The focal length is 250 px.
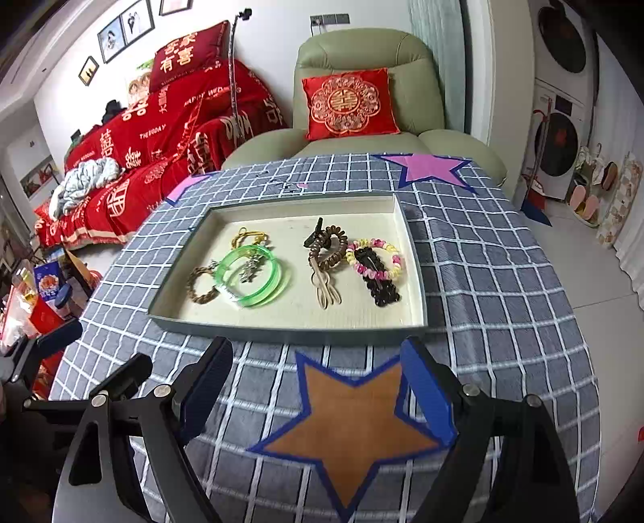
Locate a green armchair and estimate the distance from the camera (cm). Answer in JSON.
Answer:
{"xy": [417, 90], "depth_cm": 85.9}

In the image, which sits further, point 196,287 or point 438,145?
point 438,145

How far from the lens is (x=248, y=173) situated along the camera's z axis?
1.730 feet

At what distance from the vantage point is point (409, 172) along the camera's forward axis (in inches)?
16.72

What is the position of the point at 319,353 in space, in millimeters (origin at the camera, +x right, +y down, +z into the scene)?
(3, 71, 217)

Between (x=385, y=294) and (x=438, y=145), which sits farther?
(x=438, y=145)

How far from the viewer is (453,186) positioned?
0.382m

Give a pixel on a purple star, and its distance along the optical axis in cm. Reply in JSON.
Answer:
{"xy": [430, 167], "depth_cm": 43.6}

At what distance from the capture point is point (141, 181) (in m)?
1.054

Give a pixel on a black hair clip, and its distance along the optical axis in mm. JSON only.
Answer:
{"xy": [382, 290], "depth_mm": 245}

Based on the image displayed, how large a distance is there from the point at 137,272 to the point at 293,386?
0.332 m

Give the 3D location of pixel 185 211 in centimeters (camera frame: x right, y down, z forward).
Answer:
(-27.0, -13.3, 45.4)

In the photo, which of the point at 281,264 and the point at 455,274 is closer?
the point at 455,274

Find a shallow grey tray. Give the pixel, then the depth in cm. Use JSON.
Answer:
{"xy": [281, 331], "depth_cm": 20.3}

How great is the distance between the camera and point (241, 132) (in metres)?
0.936

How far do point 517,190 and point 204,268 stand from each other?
5.252 ft

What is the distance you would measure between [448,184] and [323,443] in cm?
44.6

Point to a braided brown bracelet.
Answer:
[201,288]

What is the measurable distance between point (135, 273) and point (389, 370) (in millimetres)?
409

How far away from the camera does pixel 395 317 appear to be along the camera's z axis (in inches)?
9.03

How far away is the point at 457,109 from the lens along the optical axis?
2.916ft

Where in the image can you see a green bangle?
(252, 277)

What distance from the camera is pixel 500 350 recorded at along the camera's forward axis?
0.183m
